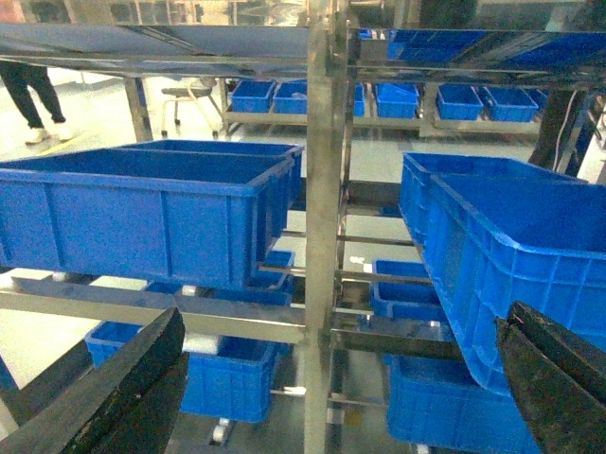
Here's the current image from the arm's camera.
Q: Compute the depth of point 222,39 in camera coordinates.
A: Depth: 0.470 meters.
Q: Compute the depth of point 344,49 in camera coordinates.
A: Depth: 0.367 meters.
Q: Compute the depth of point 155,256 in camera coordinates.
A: Depth: 0.590 meters.
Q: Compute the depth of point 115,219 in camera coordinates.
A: Depth: 0.577 meters.
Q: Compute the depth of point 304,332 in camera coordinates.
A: Depth: 0.546 meters.
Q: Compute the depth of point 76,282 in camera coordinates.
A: Depth: 0.639 meters.
